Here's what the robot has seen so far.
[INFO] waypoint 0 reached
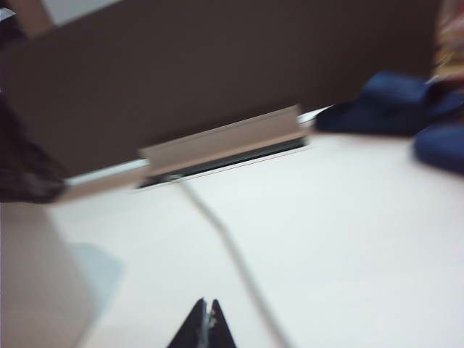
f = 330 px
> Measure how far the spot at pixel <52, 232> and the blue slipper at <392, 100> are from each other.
Around 49.4 centimeters
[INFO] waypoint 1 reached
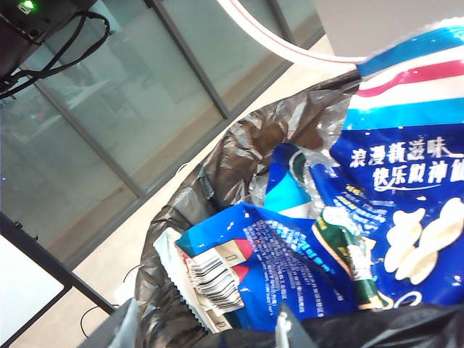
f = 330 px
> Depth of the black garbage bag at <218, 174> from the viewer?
Around 27.0 centimeters
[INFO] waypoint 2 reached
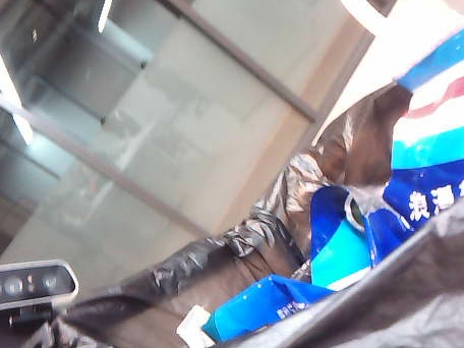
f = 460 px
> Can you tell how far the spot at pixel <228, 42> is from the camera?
Around 283.8 centimeters
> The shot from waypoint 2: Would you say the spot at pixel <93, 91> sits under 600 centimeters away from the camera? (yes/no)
Yes
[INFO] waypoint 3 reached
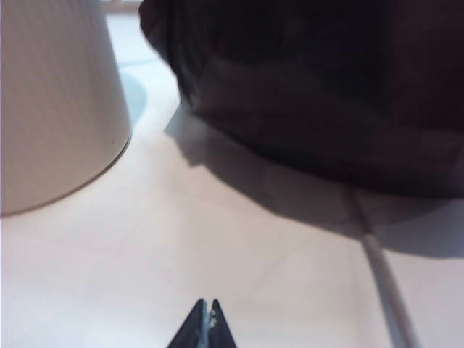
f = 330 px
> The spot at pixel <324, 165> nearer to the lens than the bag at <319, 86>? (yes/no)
No
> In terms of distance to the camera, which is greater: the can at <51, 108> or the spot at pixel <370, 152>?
The can at <51, 108>
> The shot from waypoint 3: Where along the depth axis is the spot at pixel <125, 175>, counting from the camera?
Around 30.3 centimeters
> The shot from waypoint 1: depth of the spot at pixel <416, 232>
Around 14.4 centimeters
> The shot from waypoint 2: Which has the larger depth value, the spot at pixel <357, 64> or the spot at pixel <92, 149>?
The spot at pixel <357, 64>
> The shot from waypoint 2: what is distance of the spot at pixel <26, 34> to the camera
Around 282.2 centimeters
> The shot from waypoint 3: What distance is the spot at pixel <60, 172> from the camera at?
Around 27.2 centimeters
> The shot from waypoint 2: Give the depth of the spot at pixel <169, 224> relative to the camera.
Around 271.8 centimeters
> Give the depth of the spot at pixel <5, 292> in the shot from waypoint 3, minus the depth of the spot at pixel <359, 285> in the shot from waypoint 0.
-7.7 centimeters
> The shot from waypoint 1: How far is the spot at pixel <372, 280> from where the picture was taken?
Around 12.2 centimeters
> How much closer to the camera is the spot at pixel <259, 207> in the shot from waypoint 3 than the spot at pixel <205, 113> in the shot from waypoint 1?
268.3 centimeters
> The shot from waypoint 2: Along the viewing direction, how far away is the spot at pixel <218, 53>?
Around 285.3 centimeters
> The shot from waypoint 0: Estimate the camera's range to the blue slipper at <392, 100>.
Around 50.7 centimeters
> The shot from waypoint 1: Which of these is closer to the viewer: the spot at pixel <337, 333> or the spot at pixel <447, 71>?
The spot at pixel <337, 333>
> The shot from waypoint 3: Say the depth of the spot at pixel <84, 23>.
Around 24.9 centimeters
